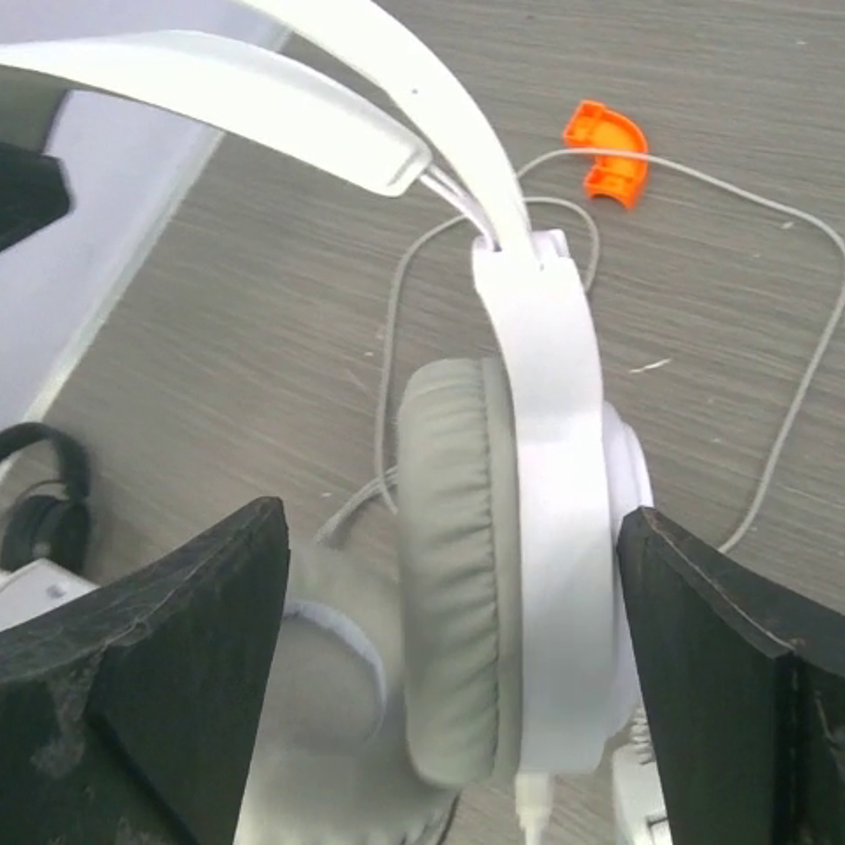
- Given a maximum fingertip travel of 200mm, is the small black headphones within reach of the gripper?
- no
- With respect to the camera, is the small black headphones moved farther or closer when it's brought to the ear cup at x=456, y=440?
- closer
- In image coordinates, is the small black headphones located right or left of the ear cup?
- left
